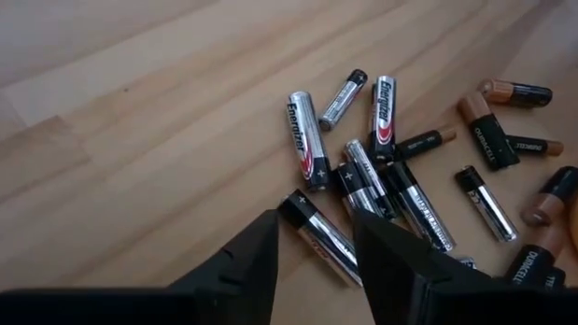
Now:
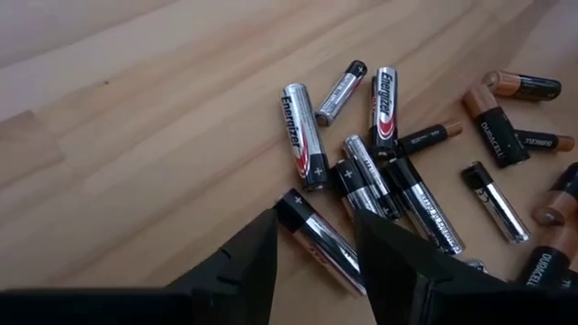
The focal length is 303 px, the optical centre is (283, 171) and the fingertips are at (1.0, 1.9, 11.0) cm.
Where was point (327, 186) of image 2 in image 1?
[329, 187]
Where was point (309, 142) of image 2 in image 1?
[313, 146]
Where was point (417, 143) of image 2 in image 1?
[414, 148]
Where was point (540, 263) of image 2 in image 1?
[526, 261]
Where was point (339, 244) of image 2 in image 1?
[339, 240]
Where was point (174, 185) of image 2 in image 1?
[188, 185]
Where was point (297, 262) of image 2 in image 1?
[300, 257]
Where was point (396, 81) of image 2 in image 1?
[394, 89]
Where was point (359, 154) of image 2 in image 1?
[359, 157]
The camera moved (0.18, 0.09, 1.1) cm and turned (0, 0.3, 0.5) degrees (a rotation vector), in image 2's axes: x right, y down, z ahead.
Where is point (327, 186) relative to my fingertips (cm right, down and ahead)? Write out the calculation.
Match in image 1: (329, 187)
Lens distortion: small
Corrected for the turn = (329, 187) rotated by (0, -0.3, -0.5) degrees = (328, 187)
Disparity in x = 328 - 327 = 1 px, too small to triangulate
Estimated depth: about 13.0 cm
Right of the camera = (x - centre x) * depth / focal length = (327 - 283) * 13.0 / 303 = 1.9 cm
Down from the camera = (y - centre y) * depth / focal length = (186 - 171) * 13.0 / 303 = 0.6 cm
Offset = (right, down, depth) - fingertips = (1.9, 0.6, 13.0) - (1.0, 1.9, 11.0) = (0.9, -1.3, 2.0) cm
If I closed now, would that point be between the fingertips? no
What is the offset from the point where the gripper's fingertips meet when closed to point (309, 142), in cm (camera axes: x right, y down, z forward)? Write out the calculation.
Match in image 1: (313, 146)
Lens distortion: small
Corrected for the turn = (313, 146) rotated by (0, -0.3, -0.5) degrees = (311, 146)
Disparity in y = 146 - 142 = 4 px, too small to triangulate
Estimated depth: about 13.1 cm
Right of the camera = (x - centre x) * depth / focal length = (309 - 283) * 13.1 / 303 = 1.1 cm
Down from the camera = (y - centre y) * depth / focal length = (142 - 171) * 13.1 / 303 = -1.3 cm
Offset = (right, down, depth) - fingertips = (1.1, -1.3, 13.1) - (1.0, 1.9, 11.0) = (0.1, -3.2, 2.1) cm
If I closed now, would that point be between the fingertips? no
